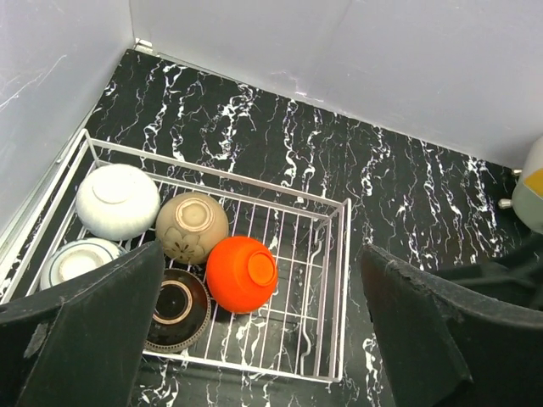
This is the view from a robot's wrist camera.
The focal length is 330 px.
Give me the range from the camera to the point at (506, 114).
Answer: 0.71 m
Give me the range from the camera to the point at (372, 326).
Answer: 0.57 m
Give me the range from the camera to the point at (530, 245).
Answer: 0.35 m
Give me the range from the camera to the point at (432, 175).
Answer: 0.76 m
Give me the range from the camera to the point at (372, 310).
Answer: 0.13 m
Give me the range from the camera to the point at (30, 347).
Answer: 0.07 m
